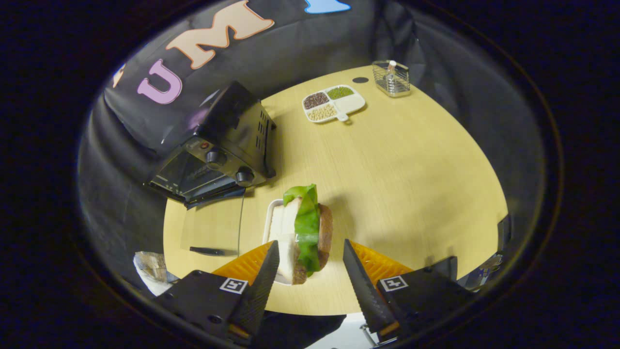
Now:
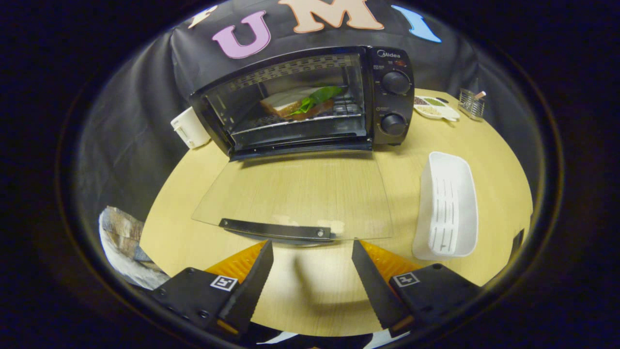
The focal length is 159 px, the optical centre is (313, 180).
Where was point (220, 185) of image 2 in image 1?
[191, 223]
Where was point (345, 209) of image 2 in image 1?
[239, 234]
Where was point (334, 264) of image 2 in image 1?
hidden
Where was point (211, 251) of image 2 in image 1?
[198, 262]
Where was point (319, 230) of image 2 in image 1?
[219, 250]
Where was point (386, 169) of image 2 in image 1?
[260, 203]
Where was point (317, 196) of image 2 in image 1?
[227, 226]
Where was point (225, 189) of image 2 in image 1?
[194, 226]
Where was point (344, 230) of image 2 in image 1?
[240, 246]
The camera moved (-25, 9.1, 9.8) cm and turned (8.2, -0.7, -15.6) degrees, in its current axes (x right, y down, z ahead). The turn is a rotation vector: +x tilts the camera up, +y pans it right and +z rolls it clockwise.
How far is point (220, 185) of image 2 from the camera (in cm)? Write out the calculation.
In image 1: (191, 223)
Lens distortion: too large to triangulate
Depth ≈ 28.2 cm
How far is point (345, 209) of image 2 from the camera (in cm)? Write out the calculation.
In image 1: (239, 234)
Lens distortion: too large to triangulate
Depth ≈ 20.7 cm
